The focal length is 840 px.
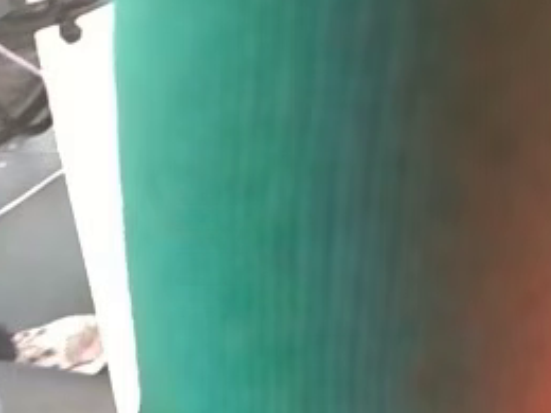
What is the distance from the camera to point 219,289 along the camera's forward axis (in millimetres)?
61

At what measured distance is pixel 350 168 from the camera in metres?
0.056

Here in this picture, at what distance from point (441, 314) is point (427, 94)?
0.016 m

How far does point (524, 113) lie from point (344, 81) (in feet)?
0.058

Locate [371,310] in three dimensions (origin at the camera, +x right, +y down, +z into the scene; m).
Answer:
(0.007, 0.007, 0.060)

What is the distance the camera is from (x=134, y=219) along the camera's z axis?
0.203 feet

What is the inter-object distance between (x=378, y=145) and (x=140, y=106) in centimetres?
1.7

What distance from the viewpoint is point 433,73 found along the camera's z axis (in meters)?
0.054

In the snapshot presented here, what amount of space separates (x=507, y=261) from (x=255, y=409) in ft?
0.074

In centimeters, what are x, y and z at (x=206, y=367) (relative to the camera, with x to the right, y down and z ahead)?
(-0.5, 1.2, 6.1)

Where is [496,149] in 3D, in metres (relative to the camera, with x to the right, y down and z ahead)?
(0.017, -0.004, 0.064)

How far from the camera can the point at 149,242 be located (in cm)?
6.1

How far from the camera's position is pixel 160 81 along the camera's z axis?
5.8 cm

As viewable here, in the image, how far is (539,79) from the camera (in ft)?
0.209

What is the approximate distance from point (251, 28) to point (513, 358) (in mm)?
31

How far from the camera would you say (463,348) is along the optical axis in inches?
2.39

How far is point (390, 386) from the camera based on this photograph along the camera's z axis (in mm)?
62
